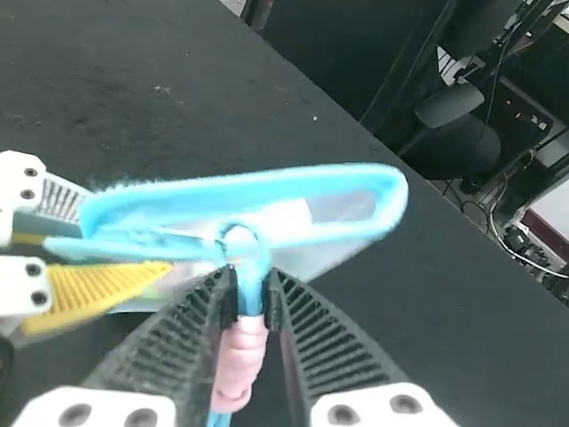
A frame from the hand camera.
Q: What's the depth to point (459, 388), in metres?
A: 0.351m.
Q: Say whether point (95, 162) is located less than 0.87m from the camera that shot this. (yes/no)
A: Yes.
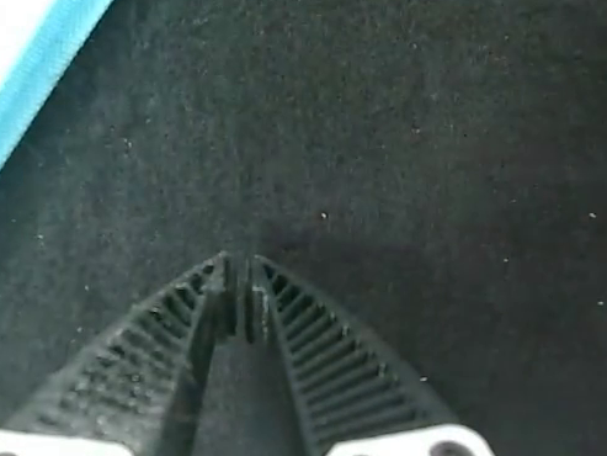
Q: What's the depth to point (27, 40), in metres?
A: 0.147m.
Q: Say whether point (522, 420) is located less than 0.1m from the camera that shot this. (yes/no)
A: No.
